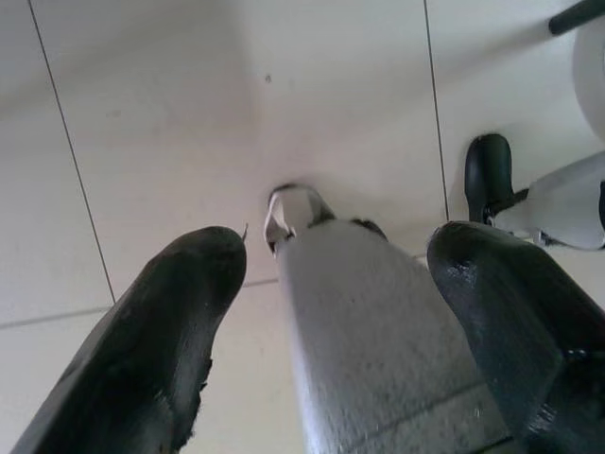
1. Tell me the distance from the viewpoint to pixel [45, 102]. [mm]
590 millimeters.
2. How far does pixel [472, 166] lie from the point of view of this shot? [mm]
635 millimeters.
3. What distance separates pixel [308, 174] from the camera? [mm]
636 millimeters.
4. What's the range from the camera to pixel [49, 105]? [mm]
591 millimeters.
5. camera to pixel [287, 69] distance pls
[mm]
586 millimeters.
